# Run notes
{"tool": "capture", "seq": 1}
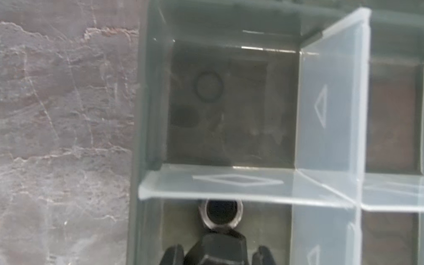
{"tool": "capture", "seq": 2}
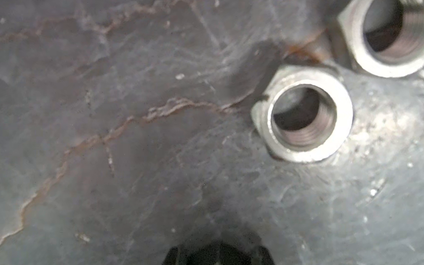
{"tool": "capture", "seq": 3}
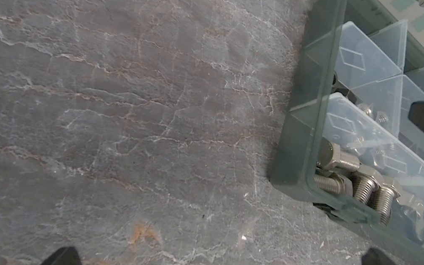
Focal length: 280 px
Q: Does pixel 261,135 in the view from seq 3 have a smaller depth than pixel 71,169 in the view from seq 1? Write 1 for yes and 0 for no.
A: 0
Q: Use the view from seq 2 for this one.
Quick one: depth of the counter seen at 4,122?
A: 8.8 cm
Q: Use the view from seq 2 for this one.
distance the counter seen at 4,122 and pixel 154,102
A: 4.8 cm
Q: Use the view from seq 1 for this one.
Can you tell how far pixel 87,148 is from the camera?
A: 14.3 cm
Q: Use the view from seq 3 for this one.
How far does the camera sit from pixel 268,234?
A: 22.3 cm
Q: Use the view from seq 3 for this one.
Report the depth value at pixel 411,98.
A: 26.7 cm
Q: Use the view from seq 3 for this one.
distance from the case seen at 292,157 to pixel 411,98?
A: 15.3 cm
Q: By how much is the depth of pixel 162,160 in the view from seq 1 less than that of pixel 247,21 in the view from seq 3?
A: 10.2 cm
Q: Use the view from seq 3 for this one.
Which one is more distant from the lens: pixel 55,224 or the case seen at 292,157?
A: the case seen at 292,157
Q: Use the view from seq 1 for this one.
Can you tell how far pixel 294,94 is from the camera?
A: 14.8 cm
